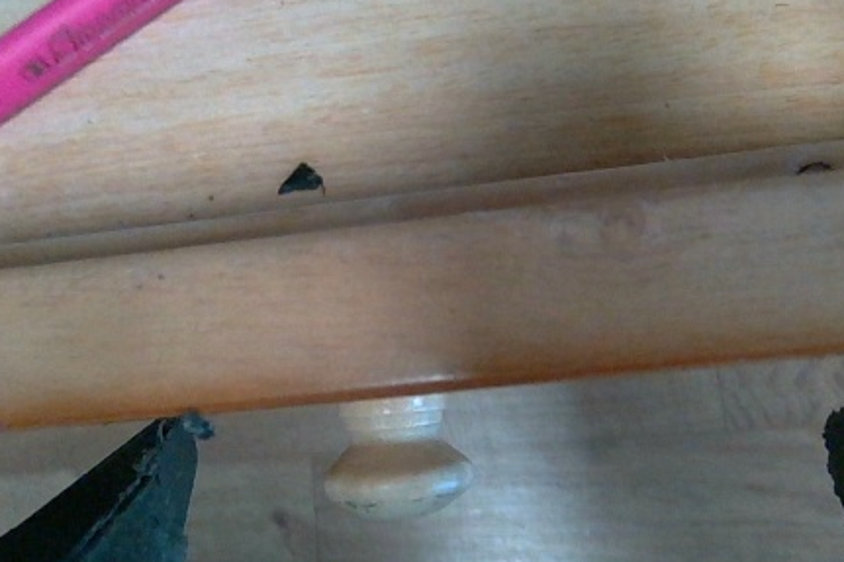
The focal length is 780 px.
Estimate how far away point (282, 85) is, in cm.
18.4
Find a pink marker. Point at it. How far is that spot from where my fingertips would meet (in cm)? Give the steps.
Where the fingertips would meet: at (495, 423), depth ≈ 10.0 cm
Pink marker: at (71, 24), depth ≈ 18.5 cm
Forward = object depth − fingertip depth = 18.5 − 10.0 = 8.5 cm
Right of the fingertips ≈ -9.4 cm
Down from the fingertips ≈ -7.6 cm
Distance = √(forward² + right² + down²) = √(8.5² + (-9.4)² + (-7.6)²) = 14.8 cm
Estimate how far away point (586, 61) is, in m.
0.18
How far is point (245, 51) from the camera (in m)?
0.19
